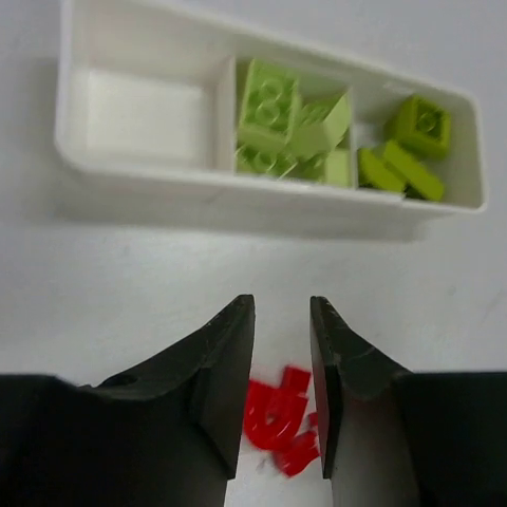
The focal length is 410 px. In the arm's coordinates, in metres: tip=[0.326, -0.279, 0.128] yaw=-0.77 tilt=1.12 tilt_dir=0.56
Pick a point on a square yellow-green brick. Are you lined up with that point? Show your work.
Square yellow-green brick: at (419, 126)
Spot straight below the gripper: (203, 315)
Error right in the picture ≈ 0.146 m
Error up in the picture ≈ 0.142 m
Picture right, in the arm's axes = (cos(yaw), sin(yaw)) = (cos(-0.77), sin(-0.77)) = (0.718, -0.696)
Picture up, in the arm's axes = (-sin(yaw), cos(yaw)) = (0.696, 0.718)
Move = error right · picture right + error up · picture up = 0.146 · (0.718, -0.696) + 0.142 · (0.696, 0.718) = (0.204, 0.000) m
Goal = tip + move = (0.326, -0.279) + (0.204, 0.000) = (0.530, -0.279) m
Distance to move = √(0.204² + 0.000²) = 0.204 m
Lined up (within 0.02 m)? 0.204 ≥ 0.02, so no
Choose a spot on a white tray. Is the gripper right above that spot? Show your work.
White tray: at (145, 124)
Spot straight below the gripper: (203, 315)
Error right in the picture ≈ -0.043 m
Error up in the picture ≈ 0.118 m
Picture right, in the arm's axes = (cos(yaw), sin(yaw)) = (cos(-0.77), sin(-0.77)) = (0.718, -0.696)
Picture up, in the arm's axes = (-sin(yaw), cos(yaw)) = (0.696, 0.718)
Move = error right · picture right + error up · picture up = -0.043 · (0.718, -0.696) + 0.118 · (0.696, 0.718) = (0.051, 0.115) m
Goal = tip + move = (0.326, -0.279) + (0.051, 0.115) = (0.377, -0.164) m
Distance to move = √(0.051² + 0.115²) = 0.126 m
Lined up (within 0.02 m)? 0.126 ≥ 0.02, so no
